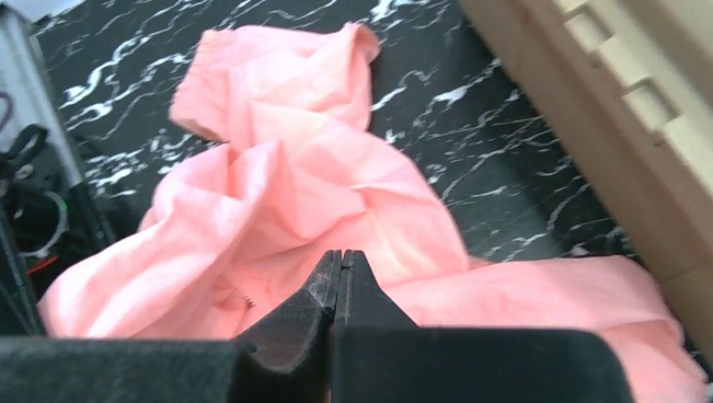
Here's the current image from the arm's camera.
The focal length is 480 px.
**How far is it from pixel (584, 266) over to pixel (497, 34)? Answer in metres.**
0.206

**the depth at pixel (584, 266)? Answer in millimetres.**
299

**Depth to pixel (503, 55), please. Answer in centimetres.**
41.0

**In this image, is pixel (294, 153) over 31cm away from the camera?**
Yes

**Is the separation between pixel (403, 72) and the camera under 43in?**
Yes

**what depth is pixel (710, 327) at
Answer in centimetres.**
28.6

